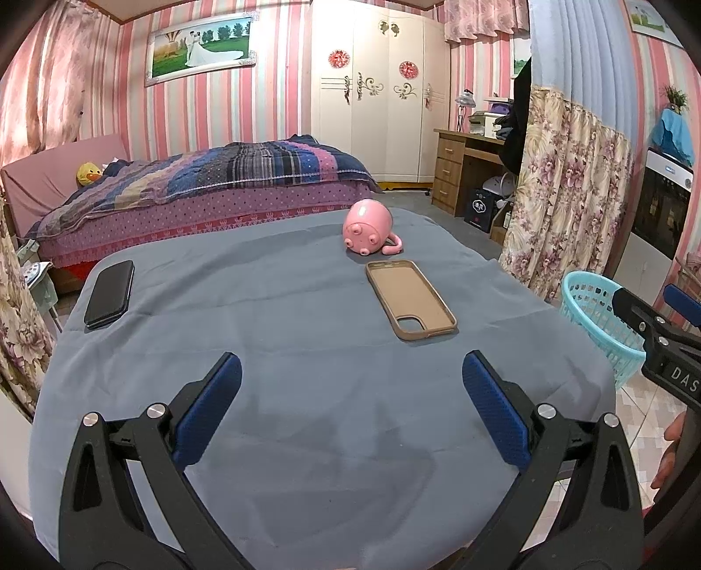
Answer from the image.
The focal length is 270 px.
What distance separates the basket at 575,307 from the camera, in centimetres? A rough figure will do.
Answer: 31 centimetres
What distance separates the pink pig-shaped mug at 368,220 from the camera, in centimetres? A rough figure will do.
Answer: 41 centimetres
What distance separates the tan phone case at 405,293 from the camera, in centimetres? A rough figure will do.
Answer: 34 centimetres
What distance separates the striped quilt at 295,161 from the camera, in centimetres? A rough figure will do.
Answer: 120 centimetres
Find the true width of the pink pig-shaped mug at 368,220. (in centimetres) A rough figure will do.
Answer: 8 centimetres
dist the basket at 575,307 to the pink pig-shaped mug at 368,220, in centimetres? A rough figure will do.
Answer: 36 centimetres
